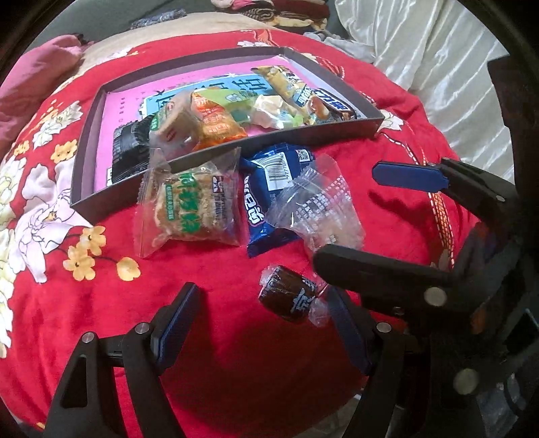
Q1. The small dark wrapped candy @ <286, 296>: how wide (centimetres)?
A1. The small dark wrapped candy @ <286, 296>: about 3.5 centimetres.

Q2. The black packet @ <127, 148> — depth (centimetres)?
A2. About 12.7 centimetres from the camera.

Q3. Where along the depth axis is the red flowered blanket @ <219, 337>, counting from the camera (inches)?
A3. I'd estimate 4.3 inches.

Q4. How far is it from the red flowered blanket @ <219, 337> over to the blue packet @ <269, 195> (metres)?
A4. My estimate is 0.091 metres.

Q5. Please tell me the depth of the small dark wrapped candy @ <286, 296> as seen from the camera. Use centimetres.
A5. The depth is 11.6 centimetres.

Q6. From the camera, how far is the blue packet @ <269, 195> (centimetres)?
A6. About 12.7 centimetres from the camera.

